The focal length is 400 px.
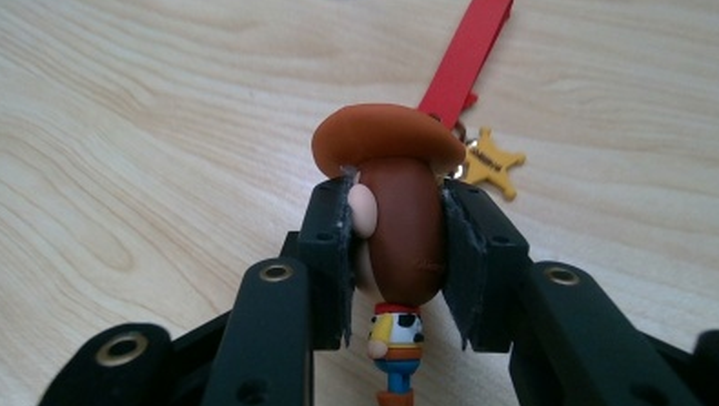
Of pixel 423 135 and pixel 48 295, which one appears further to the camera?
pixel 48 295

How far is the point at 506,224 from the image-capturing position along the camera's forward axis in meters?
0.079

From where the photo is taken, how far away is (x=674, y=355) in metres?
0.061

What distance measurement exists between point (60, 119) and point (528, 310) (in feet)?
0.682

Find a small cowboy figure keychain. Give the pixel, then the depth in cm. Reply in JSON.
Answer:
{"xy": [397, 217], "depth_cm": 9.1}

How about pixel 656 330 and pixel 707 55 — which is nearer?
pixel 656 330

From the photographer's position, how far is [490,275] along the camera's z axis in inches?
2.91

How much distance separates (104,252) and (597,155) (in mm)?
184

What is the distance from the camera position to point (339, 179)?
10.4 centimetres

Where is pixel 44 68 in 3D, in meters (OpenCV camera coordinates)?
(-0.161, -0.069, 0.202)

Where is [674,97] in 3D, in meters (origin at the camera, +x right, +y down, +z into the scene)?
(0.130, -0.044, 0.160)

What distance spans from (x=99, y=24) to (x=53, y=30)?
2.6 centimetres

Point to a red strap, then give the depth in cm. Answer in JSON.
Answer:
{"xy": [466, 53], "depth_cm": 16.6}

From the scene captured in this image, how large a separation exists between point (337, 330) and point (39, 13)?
10.83 inches

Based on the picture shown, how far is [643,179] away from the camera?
14.0 cm

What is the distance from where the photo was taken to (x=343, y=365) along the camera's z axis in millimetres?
115

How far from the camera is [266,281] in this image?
0.226ft

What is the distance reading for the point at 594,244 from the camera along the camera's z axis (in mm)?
128

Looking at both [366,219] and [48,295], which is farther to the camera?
[48,295]

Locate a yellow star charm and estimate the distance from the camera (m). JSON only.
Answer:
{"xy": [492, 164], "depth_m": 0.141}
